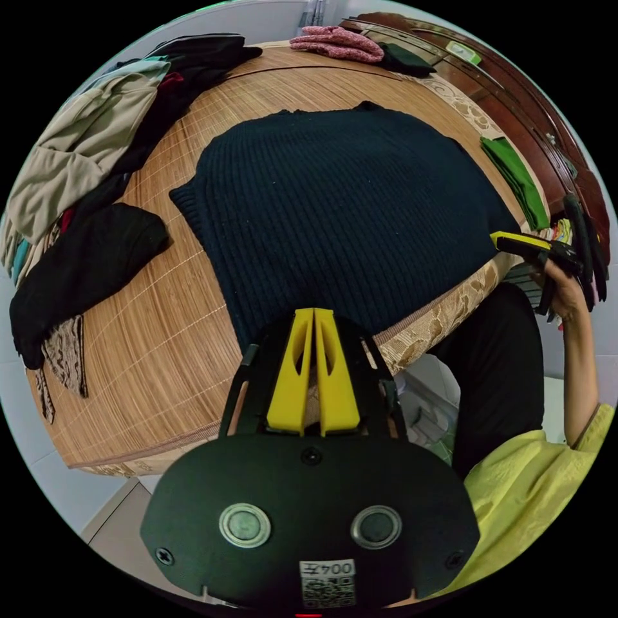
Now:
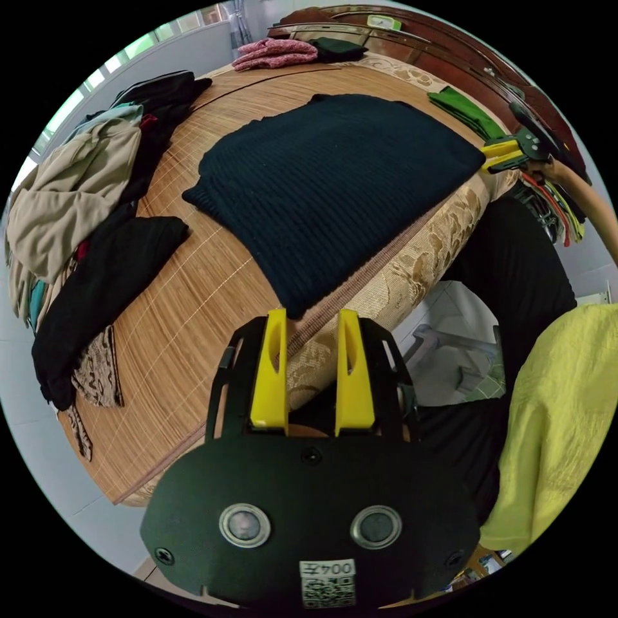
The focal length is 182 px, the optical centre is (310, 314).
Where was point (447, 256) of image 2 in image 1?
[440, 339]
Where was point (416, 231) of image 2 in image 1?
[421, 314]
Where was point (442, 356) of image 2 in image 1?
[407, 398]
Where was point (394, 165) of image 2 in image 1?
[427, 229]
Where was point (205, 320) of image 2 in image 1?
[170, 356]
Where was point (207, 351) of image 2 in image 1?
[170, 389]
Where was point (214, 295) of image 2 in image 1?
[182, 333]
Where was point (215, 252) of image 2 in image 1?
[192, 281]
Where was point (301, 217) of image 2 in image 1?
[296, 279]
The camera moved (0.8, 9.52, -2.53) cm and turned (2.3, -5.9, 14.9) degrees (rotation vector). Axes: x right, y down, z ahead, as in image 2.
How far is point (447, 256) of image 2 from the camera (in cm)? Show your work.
Match in image 1: (440, 339)
Lens distortion: too large to triangulate
Depth by eye ≈ 26.3 cm
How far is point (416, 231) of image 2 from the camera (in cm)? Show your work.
Match in image 1: (421, 314)
Lens distortion: too large to triangulate
Depth by eye ≈ 23.4 cm
